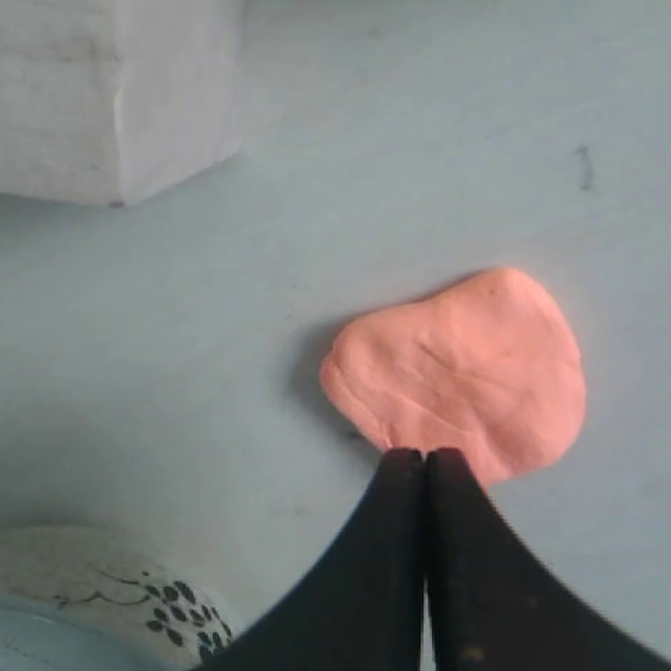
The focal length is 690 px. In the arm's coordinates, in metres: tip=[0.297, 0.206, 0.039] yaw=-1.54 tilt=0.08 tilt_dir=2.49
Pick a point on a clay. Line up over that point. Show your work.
Clay: pixel (471, 369)
Spot straight below the gripper: (434, 358)
Error right in the image ≈ 0.009 m
Error up in the image ≈ -0.002 m
Image right, in the arm's axes = (cos(yaw), sin(yaw)) = (cos(-1.54), sin(-1.54)) = (0.031, -1.000)
Image up, in the arm's axes = (-sin(yaw), cos(yaw)) = (1.000, 0.031)
Move = error right * image right + error up * image up = 0.009 * (0.031, -1.000) + (-0.002) * (1.000, 0.031) = (-0.002, -0.009) m
Goal = tip + move = (0.297, 0.206) + (-0.002, -0.009) = (0.295, 0.197) m
Distance to move = sqrt((-0.002)^2 + (-0.009)^2) = 0.009 m
Already lined up (within 0.02 m)? 0.009 < 0.02, so yes
